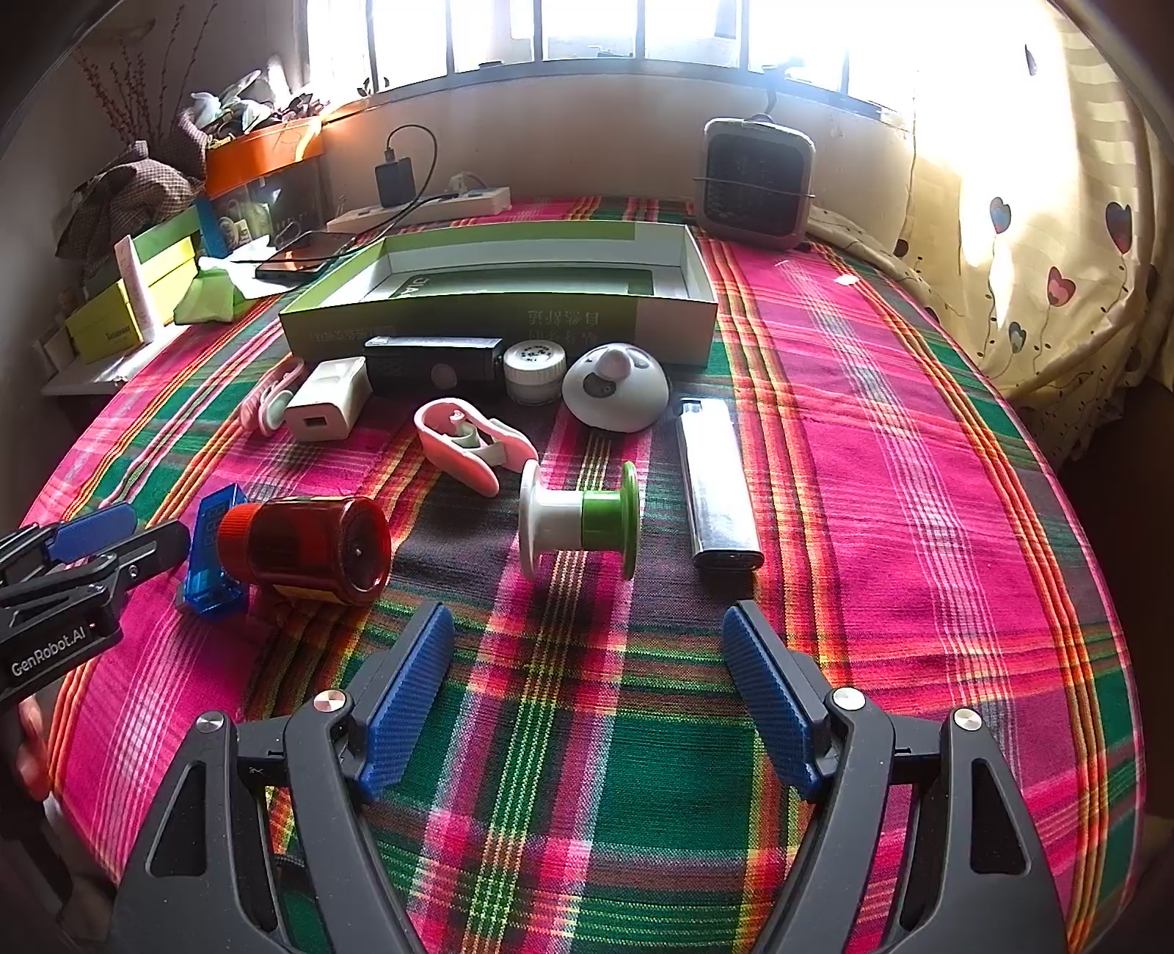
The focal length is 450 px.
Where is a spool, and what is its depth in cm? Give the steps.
Position in the image: (556, 521)
Edges: (519, 520), (639, 520)
Apparent size = 639 - 519 = 120 px
Actual size ≈ 3.0 cm
Depth = focal length * actual size / apparent size = 450 * 3.0 / 120 = 11.2 cm
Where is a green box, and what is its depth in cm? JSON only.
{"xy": [458, 273], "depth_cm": 30.4}
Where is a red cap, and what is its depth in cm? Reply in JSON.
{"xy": [238, 521], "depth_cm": 11.1}
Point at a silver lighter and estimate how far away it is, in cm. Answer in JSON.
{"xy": [723, 531], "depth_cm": 13.0}
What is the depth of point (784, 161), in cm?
30.6
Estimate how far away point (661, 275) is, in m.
0.290
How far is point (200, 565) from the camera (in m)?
0.120
